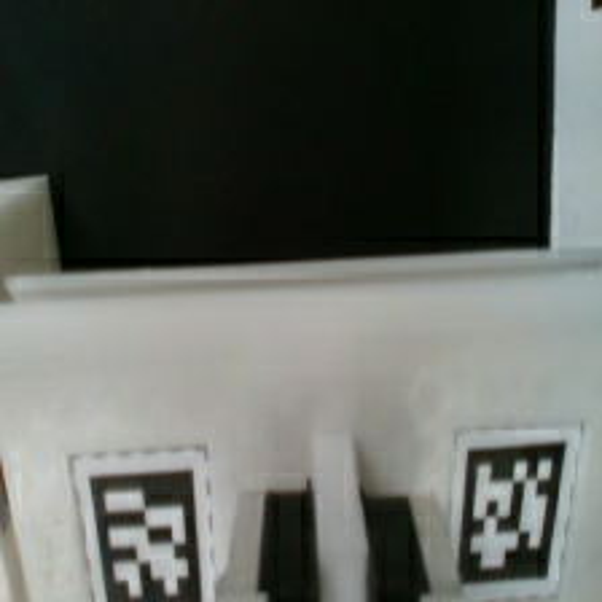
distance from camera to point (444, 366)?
about 11.0 cm
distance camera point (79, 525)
about 11.8 cm
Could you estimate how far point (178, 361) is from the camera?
about 10.8 cm
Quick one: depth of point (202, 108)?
about 13.0 cm
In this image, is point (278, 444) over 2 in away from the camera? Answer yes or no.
yes
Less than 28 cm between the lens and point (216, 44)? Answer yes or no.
yes
